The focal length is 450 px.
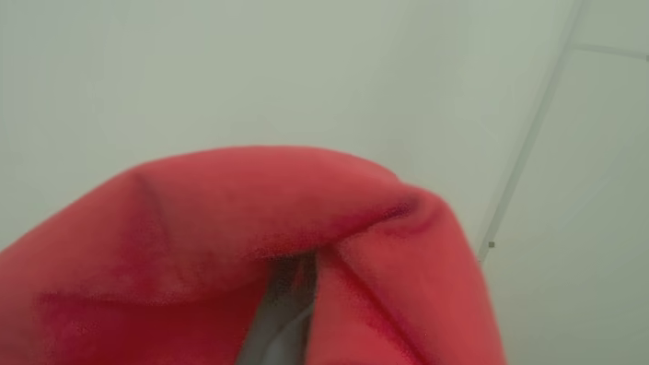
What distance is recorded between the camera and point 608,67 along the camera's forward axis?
3.093 ft

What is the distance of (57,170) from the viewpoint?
19.22 inches

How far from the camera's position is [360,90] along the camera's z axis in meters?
0.69

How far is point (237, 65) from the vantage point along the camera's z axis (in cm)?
55.2

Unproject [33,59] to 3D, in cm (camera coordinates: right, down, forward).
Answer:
(-28.4, -12.0, 43.4)

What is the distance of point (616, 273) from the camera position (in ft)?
3.11

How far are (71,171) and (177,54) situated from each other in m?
0.17

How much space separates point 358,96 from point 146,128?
31.7cm

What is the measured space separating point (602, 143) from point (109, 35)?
0.96 meters

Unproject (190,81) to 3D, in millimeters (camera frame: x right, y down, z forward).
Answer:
(-158, -118, 528)

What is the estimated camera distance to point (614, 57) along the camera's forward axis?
0.93 meters

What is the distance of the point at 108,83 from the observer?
0.48 meters

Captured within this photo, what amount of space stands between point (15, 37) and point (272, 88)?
28.1 centimetres

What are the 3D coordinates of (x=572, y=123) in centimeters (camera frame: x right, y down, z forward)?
(54.4, -12.9, 99.7)

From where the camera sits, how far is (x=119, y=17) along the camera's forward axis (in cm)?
46.0

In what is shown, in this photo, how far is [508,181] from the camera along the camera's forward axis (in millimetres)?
1078

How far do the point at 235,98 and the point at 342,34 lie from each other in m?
0.18
